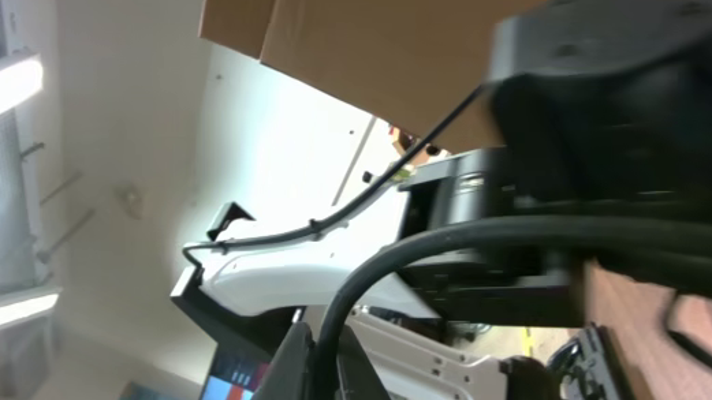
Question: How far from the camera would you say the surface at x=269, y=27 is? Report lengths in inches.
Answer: I'd say 34.0 in.

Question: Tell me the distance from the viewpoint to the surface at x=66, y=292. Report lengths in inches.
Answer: Estimated at 146.1 in.

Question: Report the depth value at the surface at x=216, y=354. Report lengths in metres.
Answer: It's about 1.699 m away.

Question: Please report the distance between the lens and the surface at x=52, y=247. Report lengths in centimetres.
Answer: Estimated at 339.4 cm.

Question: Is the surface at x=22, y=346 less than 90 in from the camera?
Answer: no

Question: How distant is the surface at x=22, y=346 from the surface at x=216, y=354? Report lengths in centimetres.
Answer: I'd say 320.4 cm.

